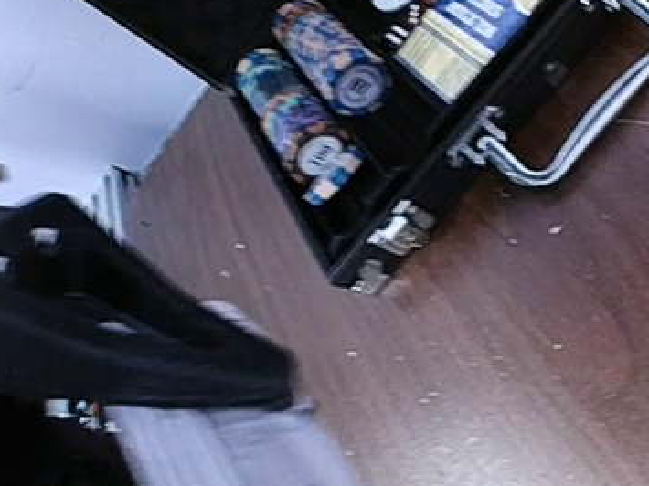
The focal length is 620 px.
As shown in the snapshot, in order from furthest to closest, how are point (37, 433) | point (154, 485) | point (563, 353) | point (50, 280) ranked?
point (563, 353)
point (37, 433)
point (50, 280)
point (154, 485)

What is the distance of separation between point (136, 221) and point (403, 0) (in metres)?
0.337

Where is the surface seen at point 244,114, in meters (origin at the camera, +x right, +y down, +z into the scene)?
(-0.055, -0.087, 0.414)

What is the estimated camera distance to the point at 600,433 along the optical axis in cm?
21.6

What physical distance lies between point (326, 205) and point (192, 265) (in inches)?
6.85

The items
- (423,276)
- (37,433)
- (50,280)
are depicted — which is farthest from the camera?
(423,276)

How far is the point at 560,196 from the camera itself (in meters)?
0.262

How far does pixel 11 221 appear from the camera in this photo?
0.127 metres

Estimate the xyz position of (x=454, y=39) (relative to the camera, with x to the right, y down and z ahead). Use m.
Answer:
(0.065, -0.104, 0.301)

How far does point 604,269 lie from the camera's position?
23.6 centimetres

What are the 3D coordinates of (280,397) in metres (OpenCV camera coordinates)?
(-0.009, 0.030, 0.120)

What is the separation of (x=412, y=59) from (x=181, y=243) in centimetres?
25.9

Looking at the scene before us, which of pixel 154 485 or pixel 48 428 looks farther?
pixel 48 428

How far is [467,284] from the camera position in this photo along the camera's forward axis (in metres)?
0.286

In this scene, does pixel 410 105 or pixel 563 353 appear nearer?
pixel 563 353

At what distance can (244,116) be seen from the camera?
1.357 feet

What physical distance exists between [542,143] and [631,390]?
0.122m

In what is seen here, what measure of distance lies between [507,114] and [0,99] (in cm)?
51.7

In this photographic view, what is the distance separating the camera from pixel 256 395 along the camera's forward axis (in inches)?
4.64

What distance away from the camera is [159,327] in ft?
0.435

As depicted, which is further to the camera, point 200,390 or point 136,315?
point 136,315

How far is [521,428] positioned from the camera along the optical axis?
241 mm

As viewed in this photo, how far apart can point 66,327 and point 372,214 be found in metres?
0.203
